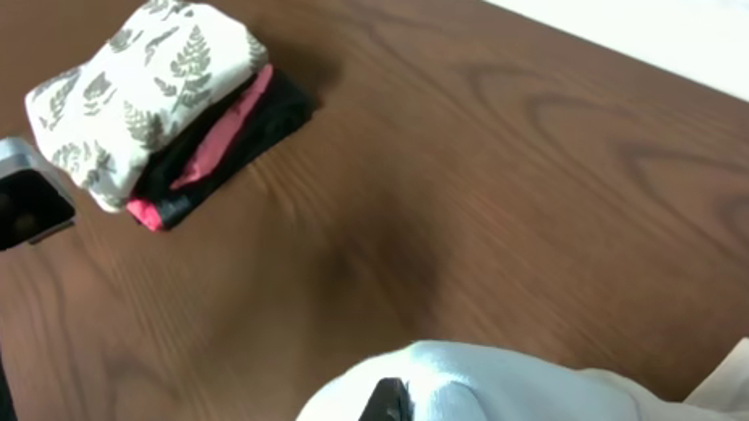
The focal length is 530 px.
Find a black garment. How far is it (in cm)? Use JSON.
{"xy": [281, 113], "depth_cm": 58.0}
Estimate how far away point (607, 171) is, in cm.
45.9
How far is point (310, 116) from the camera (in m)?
0.604
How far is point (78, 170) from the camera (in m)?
0.494
